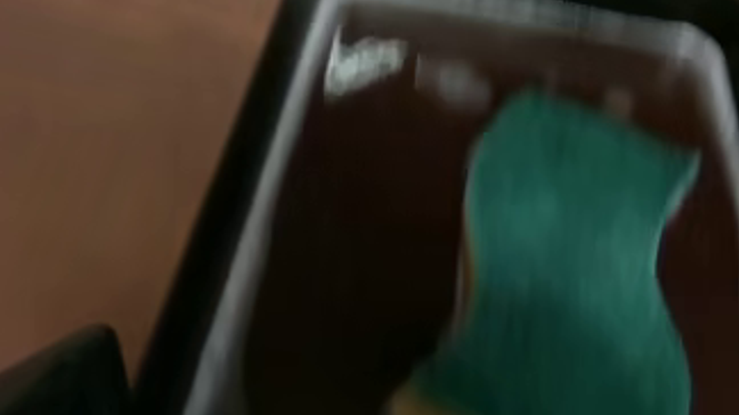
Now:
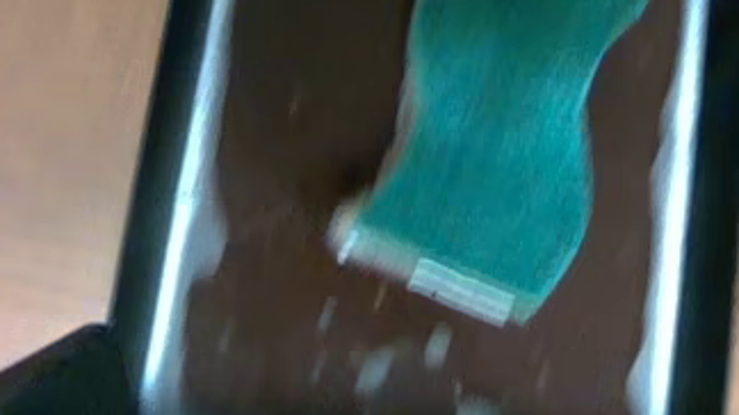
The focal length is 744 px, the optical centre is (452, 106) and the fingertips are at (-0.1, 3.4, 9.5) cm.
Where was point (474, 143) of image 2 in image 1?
[546, 297]
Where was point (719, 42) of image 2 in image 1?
out of view
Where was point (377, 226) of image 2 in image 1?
[440, 398]
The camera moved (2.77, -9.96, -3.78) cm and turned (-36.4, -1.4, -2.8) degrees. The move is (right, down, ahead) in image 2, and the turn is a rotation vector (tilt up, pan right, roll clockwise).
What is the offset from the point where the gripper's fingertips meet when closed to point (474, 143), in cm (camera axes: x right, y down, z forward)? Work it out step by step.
Match in image 1: (546, 297)
Lens distortion: small
Corrected for the turn = (546, 297) rotated by (36.4, 1.4, 2.8) degrees = (572, -189)
Disparity in y = -189 - 143 = -332 px
Pixels from centre = -189 - 106 = -295 px
Depth = (focal length * move down - pixels from centre * move ahead) / disparity = (744 * (-9.96) - (-295) * (-3.78)) / (-332) = (-7410.24 - 1115.1) / (-332) = -8525.34 / (-332) = 25.7 cm
Right of the camera = (x - centre x) * depth / focal length = (474 - 452) * 25.7 / 744 = 0.8 cm
Down from the camera = (y - centre y) * depth / focal length = (143 - 106) * 25.7 / 744 = 1.3 cm
Offset = (right, down, depth) - fingertips = (0.8, 1.3, 25.7) - (-0.1, 3.4, 9.5) = (0.9, -2.1, 16.2) cm
Between the fingers? no
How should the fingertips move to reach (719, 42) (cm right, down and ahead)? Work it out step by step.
Match in image 1: out of view, so can't triangulate
Depth: about 28.7 cm
Right of the camera = (x - centre x) * depth / focal length = (719 - 452) * 28.7 / 744 = 10.3 cm
Down from the camera = (y - centre y) * depth / focal length = (42 - 106) * 28.7 / 744 = -2.5 cm
Offset = (right, down, depth) - fingertips = (10.3, -2.5, 28.7) - (-0.1, 3.4, 9.5) = (10.4, -5.9, 19.2) cm
Between the fingers? no
